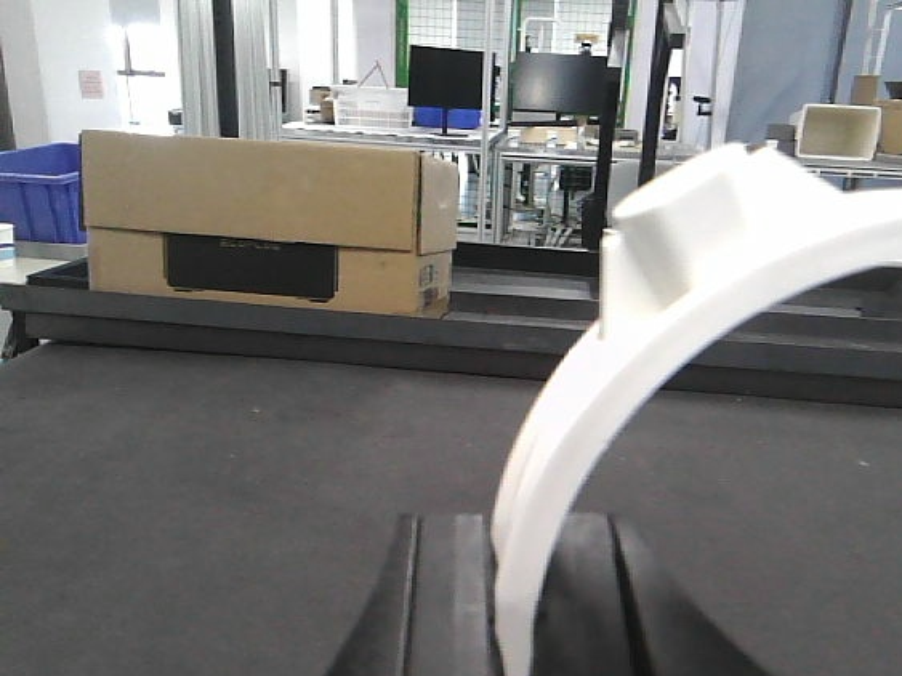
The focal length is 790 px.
- The cardboard box at (268, 204) width, in m? Number only.
= 0.21
- Which has more distance from the camera: the blue bin at (52, 212) or the cardboard box at (268, 204)?
= blue bin
- If you measured the cardboard box at (268, 204) with a tape, what would you get along its longest side, in m? Number only.
= 0.49
